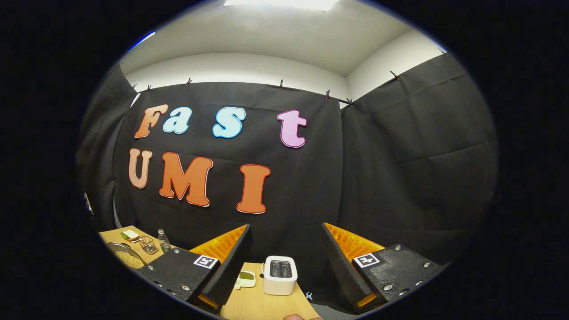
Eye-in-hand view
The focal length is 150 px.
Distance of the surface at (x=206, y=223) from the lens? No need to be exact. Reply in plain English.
About 65 cm from the camera.
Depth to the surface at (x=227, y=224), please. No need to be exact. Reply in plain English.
Around 67 cm.
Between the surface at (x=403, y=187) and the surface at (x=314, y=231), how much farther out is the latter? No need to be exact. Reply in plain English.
My estimate is 27 cm.
